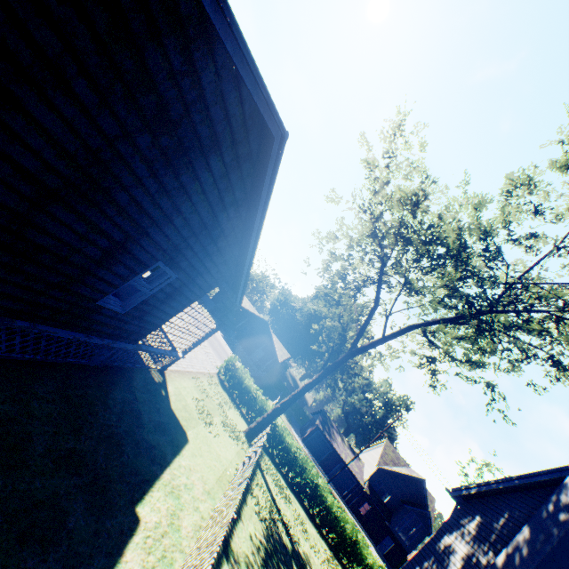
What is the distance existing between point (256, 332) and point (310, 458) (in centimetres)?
2055

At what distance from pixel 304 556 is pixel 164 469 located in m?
9.98

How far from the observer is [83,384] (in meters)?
7.36

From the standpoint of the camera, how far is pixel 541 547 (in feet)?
24.9

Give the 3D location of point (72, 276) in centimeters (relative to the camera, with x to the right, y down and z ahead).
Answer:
(-381, -14, 512)

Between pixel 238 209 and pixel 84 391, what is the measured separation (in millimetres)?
6031

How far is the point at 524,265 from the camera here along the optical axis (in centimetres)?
1482

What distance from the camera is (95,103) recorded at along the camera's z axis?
10.8 feet

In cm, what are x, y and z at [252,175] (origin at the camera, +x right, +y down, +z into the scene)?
(-68, -234, 611)

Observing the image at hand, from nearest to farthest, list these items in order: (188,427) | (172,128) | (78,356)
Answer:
(172,128) < (78,356) < (188,427)

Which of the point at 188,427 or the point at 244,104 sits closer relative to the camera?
the point at 244,104

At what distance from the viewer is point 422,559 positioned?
10.6m

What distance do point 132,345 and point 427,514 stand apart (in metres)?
50.2

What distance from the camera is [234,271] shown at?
30.7 feet

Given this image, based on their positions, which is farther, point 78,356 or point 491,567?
point 491,567

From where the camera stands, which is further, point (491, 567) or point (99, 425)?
point (491, 567)

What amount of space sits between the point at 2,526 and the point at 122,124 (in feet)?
18.7

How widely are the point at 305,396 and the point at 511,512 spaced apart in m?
70.9

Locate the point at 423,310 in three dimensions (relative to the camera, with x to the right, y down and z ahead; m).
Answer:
(10.46, 1.97, 21.39)

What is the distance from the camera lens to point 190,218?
592 cm

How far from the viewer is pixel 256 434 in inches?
695

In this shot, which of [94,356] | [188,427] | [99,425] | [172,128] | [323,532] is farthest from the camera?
[323,532]

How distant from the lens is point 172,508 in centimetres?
725
